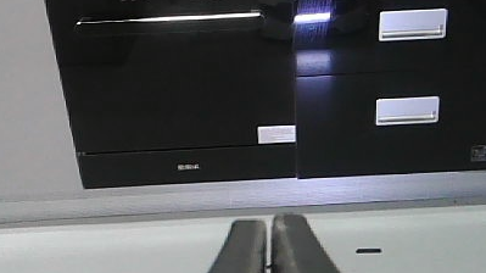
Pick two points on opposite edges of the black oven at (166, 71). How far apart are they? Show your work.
True span ~ 57.1 cm
Opposite edges: (62, 77), (293, 65)
Span in the image = sqrt((293 - 62)**2 + (77 - 65)**2) = 231 px
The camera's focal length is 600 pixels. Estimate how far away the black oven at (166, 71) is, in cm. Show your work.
Distance = focal length * true span / span in the image = 600 * 57.1 / 231 = 148.3 cm
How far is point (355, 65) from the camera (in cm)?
151.3
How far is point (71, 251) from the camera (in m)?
1.572
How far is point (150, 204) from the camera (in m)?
1.689
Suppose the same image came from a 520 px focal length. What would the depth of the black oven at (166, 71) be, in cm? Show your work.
Distance = focal length * true span / span in the image = 520 * 57.1 / 231 = 128.5 cm
